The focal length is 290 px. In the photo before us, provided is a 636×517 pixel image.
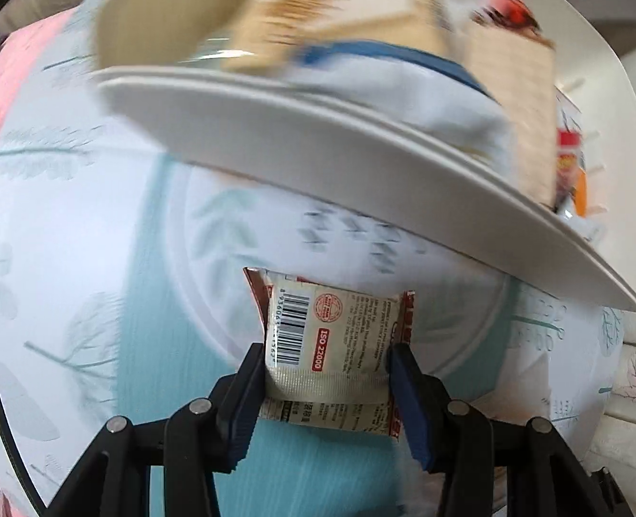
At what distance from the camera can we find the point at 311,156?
0.104 metres

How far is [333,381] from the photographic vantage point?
103 millimetres

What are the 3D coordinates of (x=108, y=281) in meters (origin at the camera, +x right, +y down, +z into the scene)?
(-0.112, 0.010, 0.128)

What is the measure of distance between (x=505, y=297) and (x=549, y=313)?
0.174 ft

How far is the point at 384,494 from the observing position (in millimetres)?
138

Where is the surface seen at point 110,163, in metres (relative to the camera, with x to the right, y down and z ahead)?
(-0.119, -0.057, 0.133)

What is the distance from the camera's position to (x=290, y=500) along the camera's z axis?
0.130 metres

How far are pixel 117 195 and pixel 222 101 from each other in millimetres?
97

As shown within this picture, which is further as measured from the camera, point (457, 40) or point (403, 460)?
point (403, 460)

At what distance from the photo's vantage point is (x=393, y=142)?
7.7cm

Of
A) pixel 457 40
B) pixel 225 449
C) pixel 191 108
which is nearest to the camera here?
pixel 225 449

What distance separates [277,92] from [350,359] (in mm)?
92

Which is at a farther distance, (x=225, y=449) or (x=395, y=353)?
(x=395, y=353)

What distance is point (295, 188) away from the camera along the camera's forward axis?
142 mm

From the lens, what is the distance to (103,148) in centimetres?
13.2

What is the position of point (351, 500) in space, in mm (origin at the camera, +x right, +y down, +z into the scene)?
(20, 148, 135)

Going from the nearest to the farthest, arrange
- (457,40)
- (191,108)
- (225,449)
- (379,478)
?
(225,449) → (191,108) → (457,40) → (379,478)

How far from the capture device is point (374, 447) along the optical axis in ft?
0.459

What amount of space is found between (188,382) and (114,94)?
0.445ft

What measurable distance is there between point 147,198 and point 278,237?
7.5 centimetres

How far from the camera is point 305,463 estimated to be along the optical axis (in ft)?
0.440

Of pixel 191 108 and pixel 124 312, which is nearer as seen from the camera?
pixel 191 108
